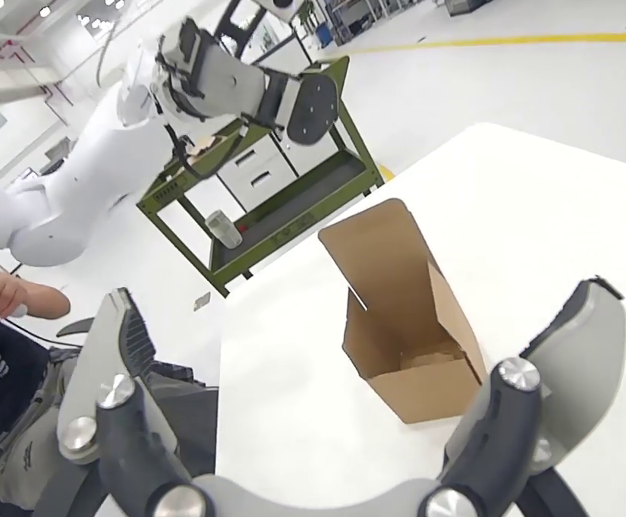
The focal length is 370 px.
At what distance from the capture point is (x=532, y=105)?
1751mm

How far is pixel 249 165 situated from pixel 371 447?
1.715 meters

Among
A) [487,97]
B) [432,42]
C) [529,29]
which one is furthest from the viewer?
[432,42]

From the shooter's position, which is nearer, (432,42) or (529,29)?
(529,29)

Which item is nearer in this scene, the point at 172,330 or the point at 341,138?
the point at 341,138

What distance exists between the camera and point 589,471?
0.228 m

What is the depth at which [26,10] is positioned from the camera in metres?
5.034

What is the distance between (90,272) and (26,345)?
3.615 meters

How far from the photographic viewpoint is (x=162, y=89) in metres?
0.352

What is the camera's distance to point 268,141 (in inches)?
71.90

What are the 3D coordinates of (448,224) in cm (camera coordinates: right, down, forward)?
(18.2, -4.6, 49.6)

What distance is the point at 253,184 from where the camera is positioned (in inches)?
75.12

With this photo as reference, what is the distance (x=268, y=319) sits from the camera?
0.587m

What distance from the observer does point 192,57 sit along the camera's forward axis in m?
0.277

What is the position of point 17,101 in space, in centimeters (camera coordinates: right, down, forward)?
(-418.5, -220.1, 508.2)

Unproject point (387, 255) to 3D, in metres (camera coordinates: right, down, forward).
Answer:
(0.060, -0.001, 0.312)

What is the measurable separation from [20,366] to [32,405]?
3.68 inches

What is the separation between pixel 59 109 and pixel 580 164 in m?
6.619

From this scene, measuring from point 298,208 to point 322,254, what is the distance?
67.6 cm

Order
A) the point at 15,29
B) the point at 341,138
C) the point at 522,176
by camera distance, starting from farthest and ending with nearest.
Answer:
1. the point at 15,29
2. the point at 341,138
3. the point at 522,176

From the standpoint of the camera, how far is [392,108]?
109.65 inches

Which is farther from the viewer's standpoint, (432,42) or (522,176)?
(432,42)

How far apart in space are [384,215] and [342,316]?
231mm
